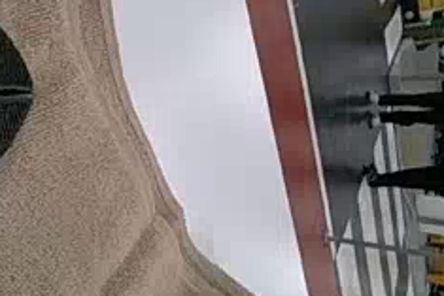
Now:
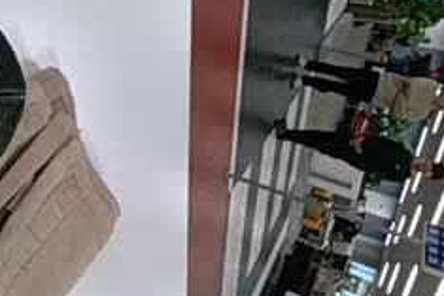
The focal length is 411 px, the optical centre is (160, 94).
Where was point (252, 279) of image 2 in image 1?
out of view
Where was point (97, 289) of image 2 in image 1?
out of view
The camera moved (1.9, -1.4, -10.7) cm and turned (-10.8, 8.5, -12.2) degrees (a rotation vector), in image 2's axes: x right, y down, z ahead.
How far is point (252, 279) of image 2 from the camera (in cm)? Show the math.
In image 1: out of view, so can't triangulate
Depth: about 594.5 cm
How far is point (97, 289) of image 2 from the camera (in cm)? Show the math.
In image 1: out of view, so can't triangulate
Depth: about 50.4 cm
